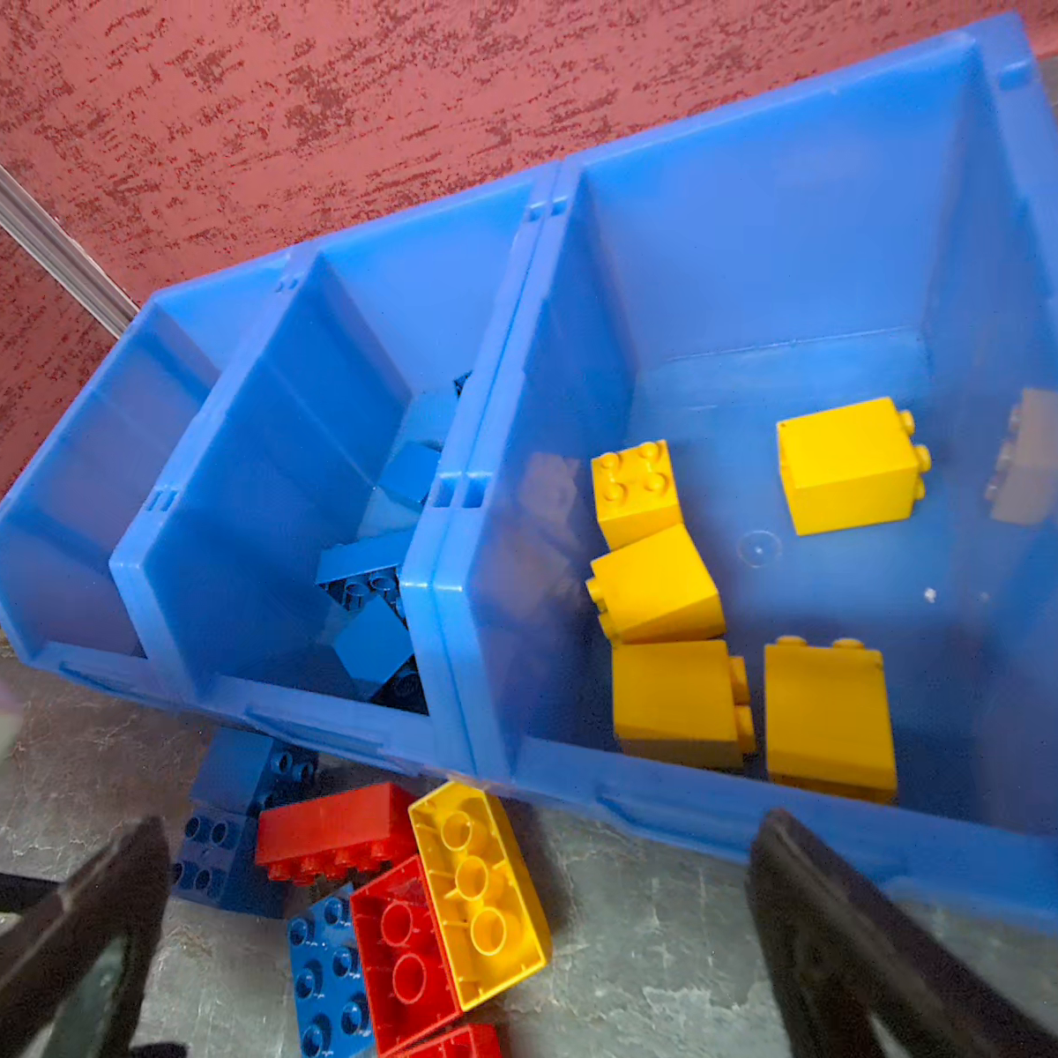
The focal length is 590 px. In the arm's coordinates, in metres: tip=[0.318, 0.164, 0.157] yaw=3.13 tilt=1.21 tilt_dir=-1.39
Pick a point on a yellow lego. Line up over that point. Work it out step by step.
Yellow lego: pixel (852, 465)
Where the gripper would land: (653, 961)
Offset right in the image ≈ 0.107 m
Offset up in the image ≈ 0.132 m
Image right, in the arm's axes = (cos(yaw), sin(yaw)) = (cos(3.13), sin(3.13)) = (-1.000, 0.012)
Image up, in the arm's axes = (-sin(yaw), cos(yaw)) = (-0.012, -1.000)
Move = offset right × image right + offset up × image up = 0.107 × (-1.000, 0.012) + 0.132 × (-0.012, -1.000) = (-0.109, -0.131) m
Target = tip + move = (0.318, 0.164) + (-0.109, -0.131) = (0.209, 0.033) m
Distance to move = √((-0.109)² + (-0.131)²) = 0.170 m
Lined up before the move (within 0.02 m)? 0.170 ≥ 0.02, so no
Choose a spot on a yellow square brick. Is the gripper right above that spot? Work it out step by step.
Yellow square brick: pixel (634, 482)
Where the gripper would land: (653, 961)
Offset right in the image ≈ 0.033 m, after correcting for the viewing angle (in raw pixels, the point is left of the landing spot)
Offset up in the image ≈ 0.146 m
Image right, in the arm's axes = (cos(yaw), sin(yaw)) = (cos(3.13), sin(3.13)) = (-1.000, 0.012)
Image up, in the arm's axes = (-sin(yaw), cos(yaw)) = (-0.012, -1.000)
Move = offset right × image right + offset up × image up = 0.033 × (-1.000, 0.012) + 0.146 × (-0.012, -1.000) = (-0.035, -0.146) m
Target = tip + move = (0.318, 0.164) + (-0.035, -0.146) = (0.283, 0.018) m
Distance to move = √((-0.035)² + (-0.146)²) = 0.150 m
Lined up (within 0.02 m)? 0.150 ≥ 0.02, so no
